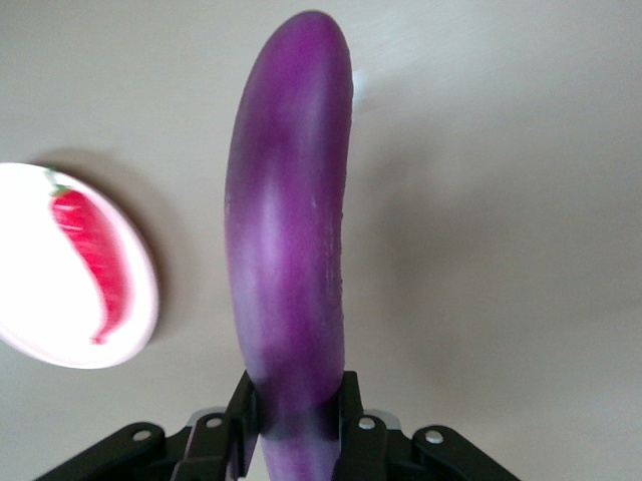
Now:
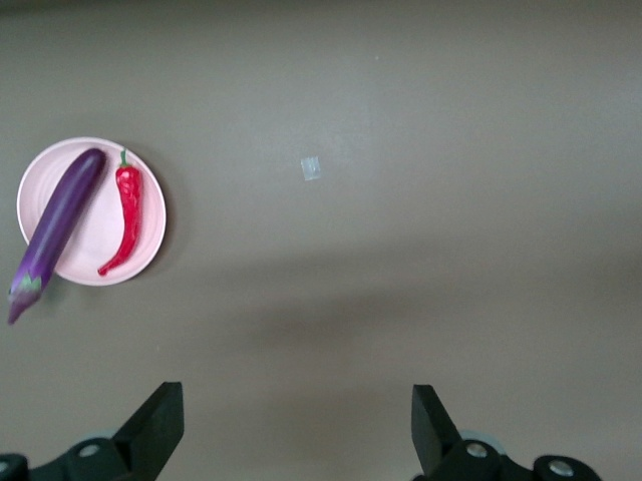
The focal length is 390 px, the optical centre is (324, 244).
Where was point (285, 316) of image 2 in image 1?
[377, 358]
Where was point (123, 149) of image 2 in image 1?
[47, 170]
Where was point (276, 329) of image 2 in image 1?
[368, 378]
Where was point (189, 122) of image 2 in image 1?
[126, 87]
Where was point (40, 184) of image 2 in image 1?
out of view
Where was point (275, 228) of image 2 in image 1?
hidden
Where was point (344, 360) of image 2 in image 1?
[492, 407]
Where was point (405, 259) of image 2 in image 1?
[585, 225]
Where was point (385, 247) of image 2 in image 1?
[538, 212]
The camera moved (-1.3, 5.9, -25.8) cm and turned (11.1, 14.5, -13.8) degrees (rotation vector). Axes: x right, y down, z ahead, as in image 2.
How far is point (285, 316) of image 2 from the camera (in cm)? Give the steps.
Same point in image 1: (377, 358)
Lens distortion: small
Corrected for the turn = (377, 358) rotated by (-11.1, -14.5, 13.8) degrees = (238, 445)
Disparity in y = 445 - 316 = 129 px
Pixels from centre = 445 - 244 = 201 px
Depth = (focal length · move down - pixels from centre · move ahead) / disparity = (390 · 5.9 - 201 · (-25.8)) / 129 = (2301 - (-5185.8)) / 129 = 7486.8 / 129 = 58.0 cm
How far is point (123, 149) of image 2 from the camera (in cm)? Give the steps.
Same point in image 1: (47, 170)
Lens distortion: small
Corrected for the turn = (47, 170) rotated by (-11.1, -14.5, 13.8) degrees = (-96, 148)
Disparity in x = -96 - 123 = -219 px
Pixels from centre = -96 - 324 = -420 px
Depth = (focal length · move right - pixels from centre · move ahead) / disparity = (390 · (-1.3) - (-420) · (-25.8)) / (-219) = (-507 - 10836) / (-219) = -11343 / (-219) = 51.8 cm
